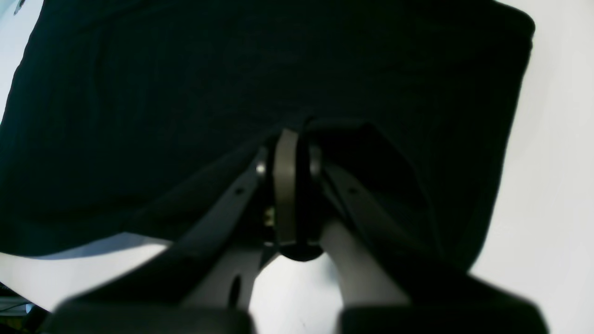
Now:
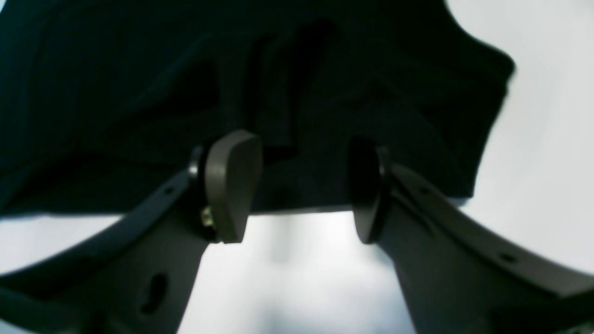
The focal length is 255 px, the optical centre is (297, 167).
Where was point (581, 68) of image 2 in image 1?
[568, 30]
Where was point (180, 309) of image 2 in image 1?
on the gripper
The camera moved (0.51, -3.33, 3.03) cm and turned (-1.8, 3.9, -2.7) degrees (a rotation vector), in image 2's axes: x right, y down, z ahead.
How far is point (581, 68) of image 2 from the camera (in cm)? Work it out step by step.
Match in image 1: (568, 30)
Lens distortion: too large to triangulate
Depth ≈ 16.3 cm
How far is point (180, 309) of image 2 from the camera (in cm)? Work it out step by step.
Match in image 1: it moves with the camera, so can't triangulate
Depth ≈ 7.7 cm
